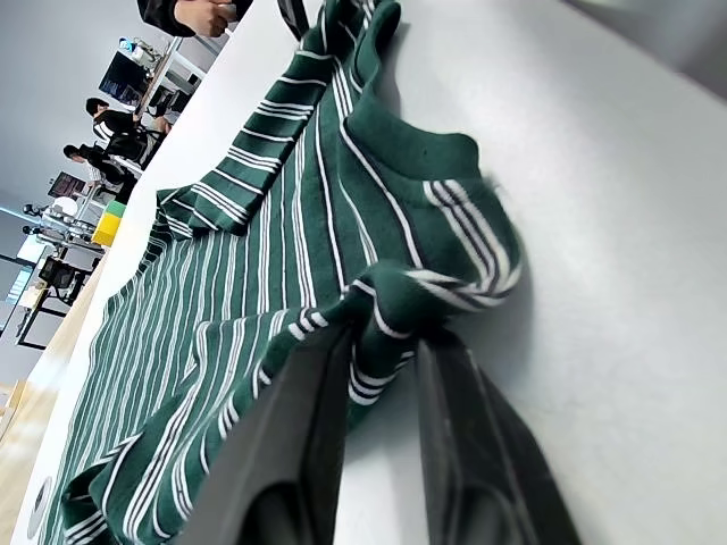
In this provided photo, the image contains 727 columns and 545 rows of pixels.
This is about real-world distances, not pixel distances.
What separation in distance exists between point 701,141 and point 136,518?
24.5 cm

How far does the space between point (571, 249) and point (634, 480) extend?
55mm

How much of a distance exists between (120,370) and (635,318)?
365 mm

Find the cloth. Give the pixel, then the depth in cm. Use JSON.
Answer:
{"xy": [382, 307], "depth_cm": 8.4}

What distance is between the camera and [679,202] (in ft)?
0.267

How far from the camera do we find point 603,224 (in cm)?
9.0

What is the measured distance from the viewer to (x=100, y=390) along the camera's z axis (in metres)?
0.333

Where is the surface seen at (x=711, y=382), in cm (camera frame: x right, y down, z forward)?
(6.8, 1.7, 6.8)

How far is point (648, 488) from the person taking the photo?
2.70 inches

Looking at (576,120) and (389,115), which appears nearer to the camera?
(576,120)

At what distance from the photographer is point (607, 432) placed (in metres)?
0.076

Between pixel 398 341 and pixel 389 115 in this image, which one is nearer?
pixel 398 341

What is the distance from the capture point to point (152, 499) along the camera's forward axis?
0.510 ft

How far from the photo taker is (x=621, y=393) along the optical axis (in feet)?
0.252

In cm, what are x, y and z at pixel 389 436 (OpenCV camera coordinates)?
(0.6, 4.5, 11.0)

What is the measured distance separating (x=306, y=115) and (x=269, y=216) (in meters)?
0.079

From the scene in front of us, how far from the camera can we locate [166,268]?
1.115ft
